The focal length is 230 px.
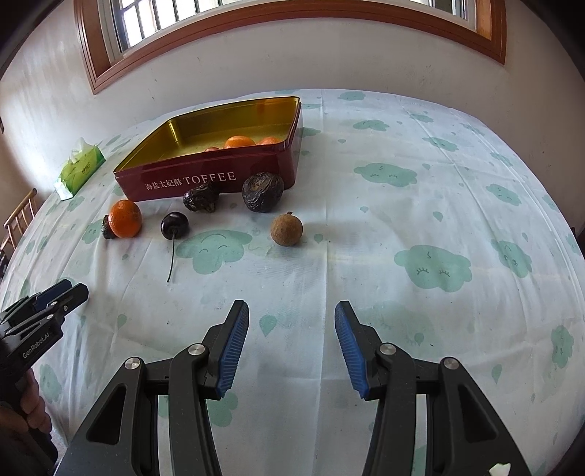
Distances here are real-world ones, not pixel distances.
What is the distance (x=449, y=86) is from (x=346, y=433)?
0.820 m

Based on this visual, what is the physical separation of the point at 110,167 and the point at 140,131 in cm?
18.9

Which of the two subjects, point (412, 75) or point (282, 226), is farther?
point (412, 75)

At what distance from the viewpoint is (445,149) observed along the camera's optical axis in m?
0.262

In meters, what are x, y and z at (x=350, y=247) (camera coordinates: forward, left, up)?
(0.170, -0.045, 0.001)

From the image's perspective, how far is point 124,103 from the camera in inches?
22.55

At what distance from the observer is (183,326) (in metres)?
0.141

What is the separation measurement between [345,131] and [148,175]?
0.899 ft

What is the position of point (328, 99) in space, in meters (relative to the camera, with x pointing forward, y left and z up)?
(0.405, -0.079, 0.322)

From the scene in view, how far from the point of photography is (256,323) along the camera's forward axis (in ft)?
0.461

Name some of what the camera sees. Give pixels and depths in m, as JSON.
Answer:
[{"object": "red tin", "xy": [262, 161], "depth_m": 0.194}, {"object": "brown longan", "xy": [286, 230], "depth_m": 0.161}, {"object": "cherry", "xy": [174, 225], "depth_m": 0.182}, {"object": "tablecloth", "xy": [421, 154], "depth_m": 0.251}]

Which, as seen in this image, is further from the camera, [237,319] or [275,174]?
[275,174]

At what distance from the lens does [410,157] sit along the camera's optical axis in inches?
9.68

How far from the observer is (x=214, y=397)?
0.061m

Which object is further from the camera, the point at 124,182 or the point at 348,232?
the point at 124,182

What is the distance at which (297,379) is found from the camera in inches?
4.57

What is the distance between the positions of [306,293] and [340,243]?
0.050m

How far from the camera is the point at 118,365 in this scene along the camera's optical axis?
0.394ft
